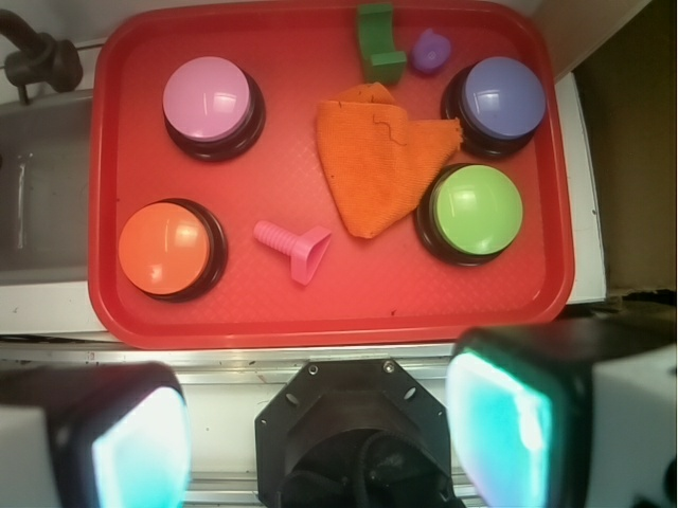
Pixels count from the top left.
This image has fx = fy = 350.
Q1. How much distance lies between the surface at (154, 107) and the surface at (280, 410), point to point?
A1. 27.8 cm

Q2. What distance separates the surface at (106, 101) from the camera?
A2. 29.0 cm

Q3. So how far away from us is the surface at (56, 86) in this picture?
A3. 29.4 cm

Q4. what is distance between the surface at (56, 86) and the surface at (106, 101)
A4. 5.8 cm

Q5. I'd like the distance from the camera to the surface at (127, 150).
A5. 29.7 cm

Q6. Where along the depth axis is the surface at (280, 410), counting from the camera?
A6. 26.4 cm

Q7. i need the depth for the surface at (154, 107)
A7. 30.0 cm

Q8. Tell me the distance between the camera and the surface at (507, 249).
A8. 30.1 cm

